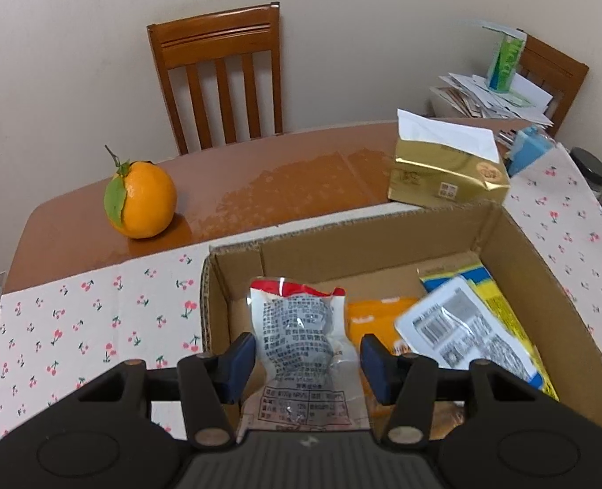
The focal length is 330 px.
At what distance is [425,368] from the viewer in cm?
8.7

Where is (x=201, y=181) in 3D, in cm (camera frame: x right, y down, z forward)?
(-12.5, -8.0, 39.5)

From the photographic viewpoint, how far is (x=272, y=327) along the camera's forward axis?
0.148 metres

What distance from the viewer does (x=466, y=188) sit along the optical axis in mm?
308

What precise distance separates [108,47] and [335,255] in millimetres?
988

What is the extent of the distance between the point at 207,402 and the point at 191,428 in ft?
0.035

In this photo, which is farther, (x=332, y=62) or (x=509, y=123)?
(x=332, y=62)

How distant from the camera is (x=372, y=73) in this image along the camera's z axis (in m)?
1.059

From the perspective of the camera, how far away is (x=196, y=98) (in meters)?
0.896

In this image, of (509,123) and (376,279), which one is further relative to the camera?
(509,123)

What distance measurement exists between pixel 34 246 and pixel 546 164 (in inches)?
26.95

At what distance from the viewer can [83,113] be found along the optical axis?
2.775ft

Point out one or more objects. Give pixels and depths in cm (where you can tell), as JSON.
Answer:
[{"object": "cardboard box", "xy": [546, 301], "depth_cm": 20.4}, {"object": "clear red-top snack pouch", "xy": [302, 341]}]

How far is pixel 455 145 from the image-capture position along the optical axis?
33.5 cm

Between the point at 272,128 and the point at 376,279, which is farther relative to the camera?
the point at 272,128

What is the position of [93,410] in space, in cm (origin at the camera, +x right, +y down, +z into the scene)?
(-4.9, 3.8, 5.7)

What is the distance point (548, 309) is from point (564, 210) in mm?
225

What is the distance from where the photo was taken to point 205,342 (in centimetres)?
17.3
